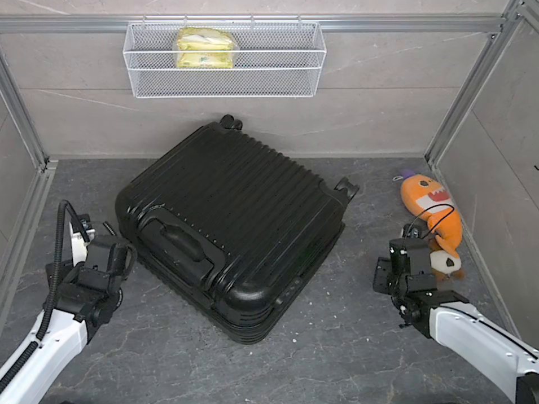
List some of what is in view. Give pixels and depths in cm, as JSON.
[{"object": "black hard-shell suitcase", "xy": [226, 222], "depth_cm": 80.8}, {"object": "yellow packet in basket", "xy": [197, 47], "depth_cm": 89.5}, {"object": "white wire mesh basket", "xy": [186, 60], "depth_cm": 88.1}]
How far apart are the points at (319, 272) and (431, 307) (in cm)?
36.6
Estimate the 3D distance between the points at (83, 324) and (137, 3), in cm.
69.5
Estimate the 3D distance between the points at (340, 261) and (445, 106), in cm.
53.5
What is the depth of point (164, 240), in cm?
81.7
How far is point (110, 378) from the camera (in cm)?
84.1
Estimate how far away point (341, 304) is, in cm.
94.0
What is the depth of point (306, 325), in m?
0.911
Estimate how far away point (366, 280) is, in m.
0.982
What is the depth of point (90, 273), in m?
0.634
